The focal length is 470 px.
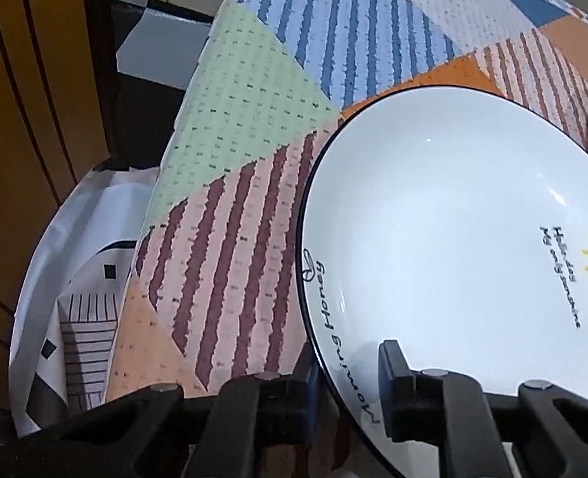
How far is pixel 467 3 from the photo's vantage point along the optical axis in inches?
12.64

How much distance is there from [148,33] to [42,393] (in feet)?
3.588

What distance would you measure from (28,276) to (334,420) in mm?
363

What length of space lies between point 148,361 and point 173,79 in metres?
1.110

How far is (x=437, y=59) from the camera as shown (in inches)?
10.77

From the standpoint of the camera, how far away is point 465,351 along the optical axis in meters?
0.180

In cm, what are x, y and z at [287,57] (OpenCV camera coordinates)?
(-0.5, -9.6, 24.0)

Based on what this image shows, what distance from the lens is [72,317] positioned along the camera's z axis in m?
0.415

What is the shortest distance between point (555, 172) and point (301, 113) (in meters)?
0.134

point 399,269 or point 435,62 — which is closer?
point 399,269

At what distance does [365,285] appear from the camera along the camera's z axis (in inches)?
6.88

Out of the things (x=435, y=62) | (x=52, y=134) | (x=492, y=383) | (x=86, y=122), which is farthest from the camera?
(x=86, y=122)

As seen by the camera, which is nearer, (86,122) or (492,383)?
(492,383)

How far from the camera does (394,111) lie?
19.3 centimetres

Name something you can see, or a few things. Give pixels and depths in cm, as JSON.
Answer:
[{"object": "white plate", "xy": [467, 245], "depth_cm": 20.1}]

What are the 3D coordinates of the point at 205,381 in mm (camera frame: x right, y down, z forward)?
(-32, 50, 161)

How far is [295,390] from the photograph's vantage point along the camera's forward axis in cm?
10.8

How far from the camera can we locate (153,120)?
107.5 cm
